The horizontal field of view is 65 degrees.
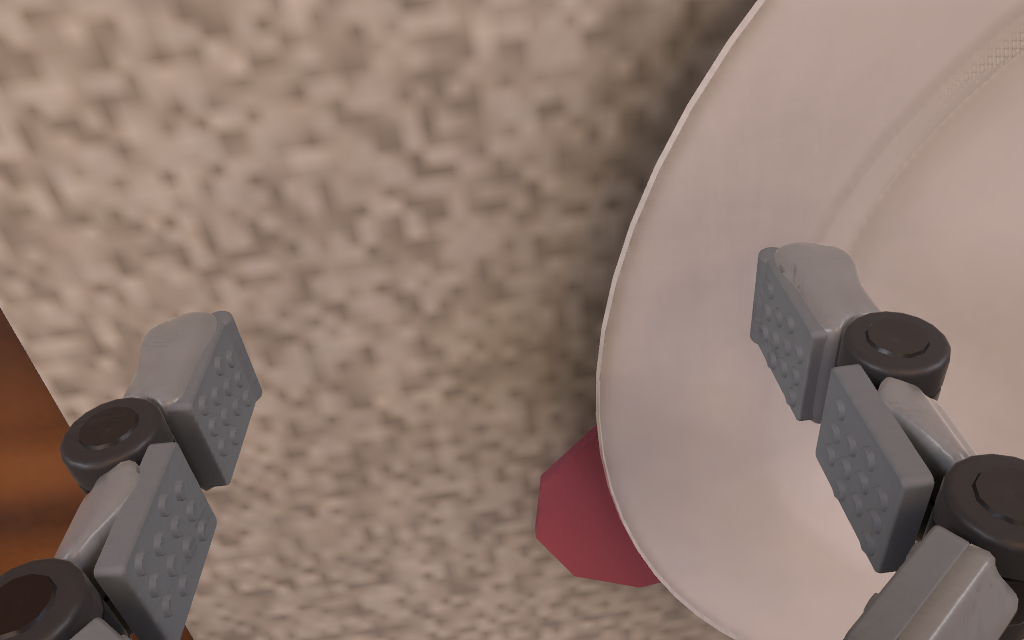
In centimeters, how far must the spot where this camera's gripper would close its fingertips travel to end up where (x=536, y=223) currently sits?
3.6

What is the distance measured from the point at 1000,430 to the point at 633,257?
121 mm

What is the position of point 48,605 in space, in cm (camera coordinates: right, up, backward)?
(-4.8, -3.0, -8.3)

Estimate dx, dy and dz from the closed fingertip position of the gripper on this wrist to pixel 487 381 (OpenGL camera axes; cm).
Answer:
(-0.3, -1.4, -5.3)

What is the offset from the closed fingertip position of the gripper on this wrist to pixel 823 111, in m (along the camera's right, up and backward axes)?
(0.055, 0.035, -0.004)

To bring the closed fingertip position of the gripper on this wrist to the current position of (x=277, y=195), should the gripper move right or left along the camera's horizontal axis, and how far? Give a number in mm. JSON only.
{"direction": "left", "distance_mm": 42}

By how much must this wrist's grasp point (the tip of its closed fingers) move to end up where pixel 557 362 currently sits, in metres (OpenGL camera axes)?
(0.012, -0.010, -0.051)

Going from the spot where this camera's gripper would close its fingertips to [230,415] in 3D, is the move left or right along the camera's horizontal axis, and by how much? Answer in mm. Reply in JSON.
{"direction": "left", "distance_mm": 40}

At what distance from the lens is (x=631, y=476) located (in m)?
0.180

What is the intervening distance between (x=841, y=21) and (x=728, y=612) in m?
0.153

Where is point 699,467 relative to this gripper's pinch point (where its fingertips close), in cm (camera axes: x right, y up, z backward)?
(4.5, -3.4, -5.2)

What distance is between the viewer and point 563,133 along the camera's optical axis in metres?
0.150

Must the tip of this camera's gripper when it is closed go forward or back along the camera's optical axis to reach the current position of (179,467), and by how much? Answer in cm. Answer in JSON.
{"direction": "back", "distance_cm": 2.7}

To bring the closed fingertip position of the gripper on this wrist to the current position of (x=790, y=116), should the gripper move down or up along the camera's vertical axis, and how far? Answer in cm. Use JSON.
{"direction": "up", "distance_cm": 3.4}

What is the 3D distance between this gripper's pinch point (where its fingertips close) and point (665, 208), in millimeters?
37

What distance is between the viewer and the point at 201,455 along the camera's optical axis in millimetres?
114

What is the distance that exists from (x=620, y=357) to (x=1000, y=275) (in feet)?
0.283

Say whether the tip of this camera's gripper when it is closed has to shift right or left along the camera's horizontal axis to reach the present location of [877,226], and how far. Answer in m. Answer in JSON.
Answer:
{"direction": "right", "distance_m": 0.076}

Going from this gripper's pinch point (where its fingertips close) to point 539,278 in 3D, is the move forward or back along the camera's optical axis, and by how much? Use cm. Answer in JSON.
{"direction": "forward", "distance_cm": 3.8}

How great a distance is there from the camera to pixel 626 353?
0.159 m
